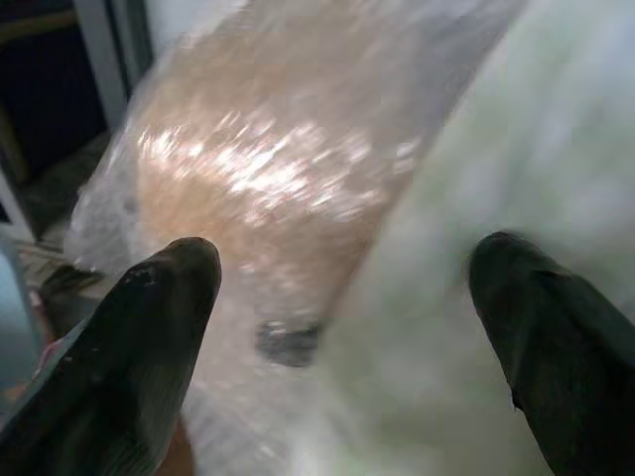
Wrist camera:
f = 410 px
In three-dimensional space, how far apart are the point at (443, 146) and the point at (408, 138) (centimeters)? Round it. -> Around 1 cm.
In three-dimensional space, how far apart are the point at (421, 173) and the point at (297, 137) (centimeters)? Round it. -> Around 3 cm.
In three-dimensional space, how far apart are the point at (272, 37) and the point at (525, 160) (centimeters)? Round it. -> Around 8 cm.
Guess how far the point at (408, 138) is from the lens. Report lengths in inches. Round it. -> Around 4 in.
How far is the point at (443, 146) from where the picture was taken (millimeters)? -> Around 97 mm.
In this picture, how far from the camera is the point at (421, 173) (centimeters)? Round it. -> Around 10 cm.
